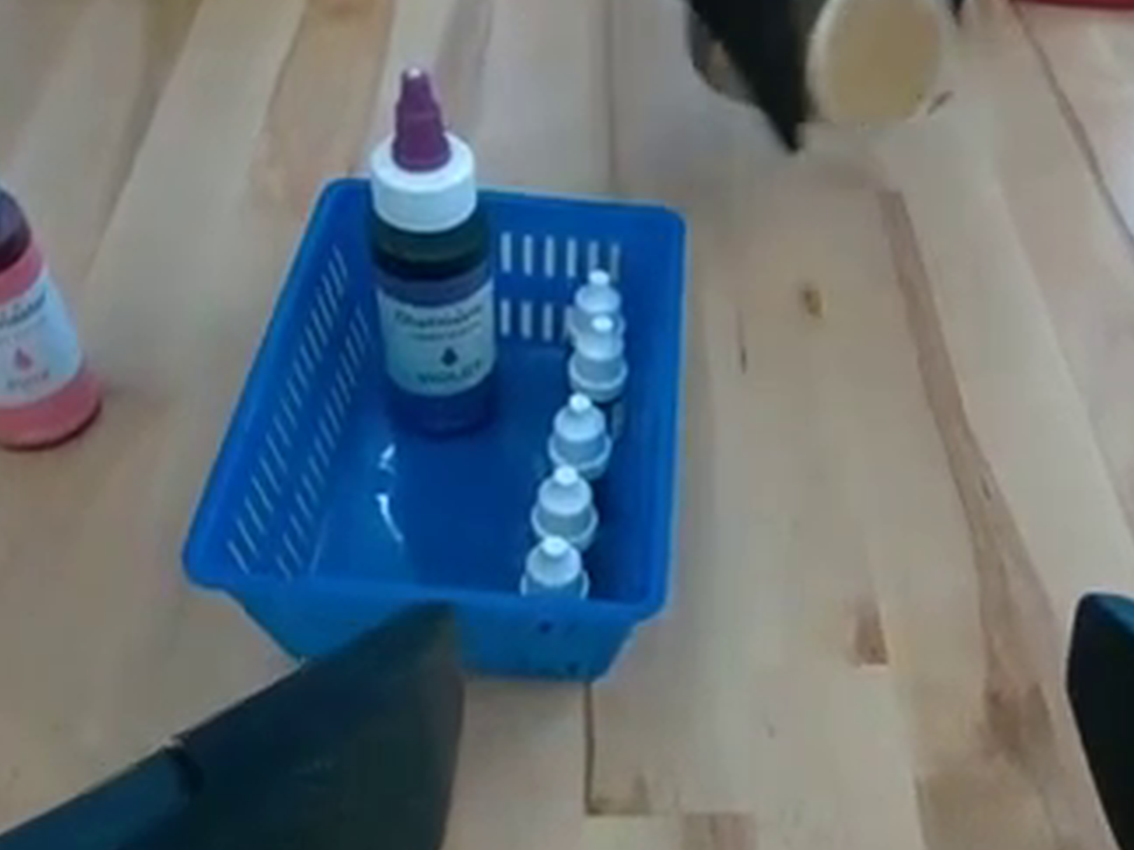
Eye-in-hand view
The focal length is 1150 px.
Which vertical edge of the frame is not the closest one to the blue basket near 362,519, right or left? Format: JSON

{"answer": "right"}

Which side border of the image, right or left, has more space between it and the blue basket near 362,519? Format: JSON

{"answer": "right"}

